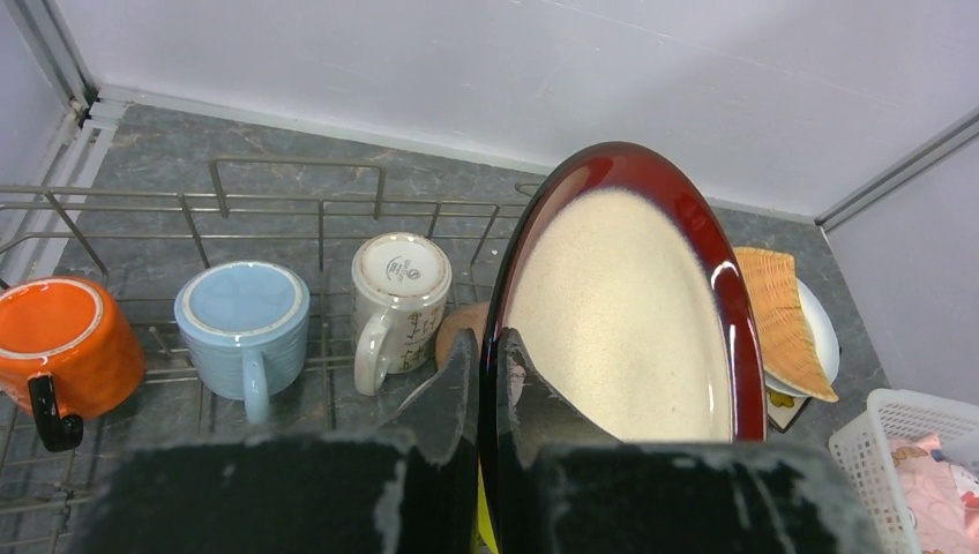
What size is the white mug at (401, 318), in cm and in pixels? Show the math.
Actual size ≈ 13.7 cm
Edges: (400, 232), (403, 372)
Apparent size = √((403 - 400)² + (372 - 232)²) = 140 px
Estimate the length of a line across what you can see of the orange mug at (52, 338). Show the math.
Actual size ≈ 11.4 cm
Edges: (12, 287), (108, 410)
Apparent size = √((108 - 12)² + (410 - 287)²) = 156 px
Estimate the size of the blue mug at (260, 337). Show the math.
Actual size ≈ 11.8 cm
Edges: (191, 280), (300, 371)
Apparent size = √((300 - 191)² + (371 - 280)²) = 142 px
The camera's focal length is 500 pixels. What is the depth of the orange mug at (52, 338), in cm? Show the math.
Distance = focal length · actual size / apparent size = 500 · 11.4 / 156 = 36.5 cm
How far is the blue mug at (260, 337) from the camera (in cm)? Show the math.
Distance = focal length · actual size / apparent size = 500 · 11.8 / 142 = 41.5 cm
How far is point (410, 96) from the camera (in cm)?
65.6
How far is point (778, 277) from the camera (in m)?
0.723
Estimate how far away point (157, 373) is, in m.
0.439
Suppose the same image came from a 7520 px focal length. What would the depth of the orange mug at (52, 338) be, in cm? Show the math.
Distance = focal length · actual size / apparent size = 7520 · 11.4 / 156 = 549.5 cm
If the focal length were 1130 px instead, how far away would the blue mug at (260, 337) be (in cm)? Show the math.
Distance = focal length · actual size / apparent size = 1130 · 11.8 / 142 = 93.9 cm
